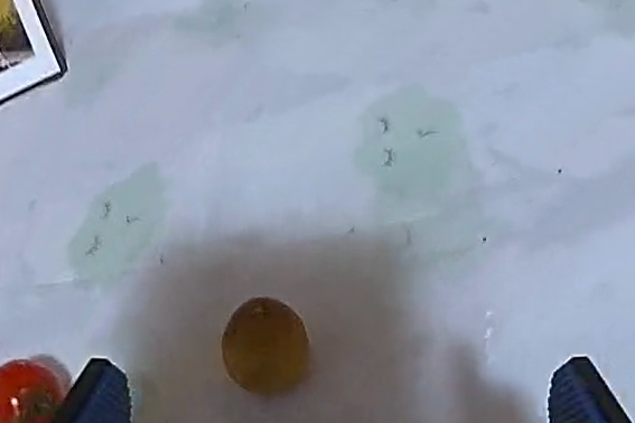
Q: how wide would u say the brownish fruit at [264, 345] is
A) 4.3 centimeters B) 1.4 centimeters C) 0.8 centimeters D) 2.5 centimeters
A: D)
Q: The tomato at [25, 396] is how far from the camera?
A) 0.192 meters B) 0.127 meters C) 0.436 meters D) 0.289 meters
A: A)
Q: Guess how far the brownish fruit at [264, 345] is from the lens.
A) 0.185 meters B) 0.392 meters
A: A)
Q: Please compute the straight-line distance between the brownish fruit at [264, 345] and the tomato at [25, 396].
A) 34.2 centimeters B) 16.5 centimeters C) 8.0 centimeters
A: C)
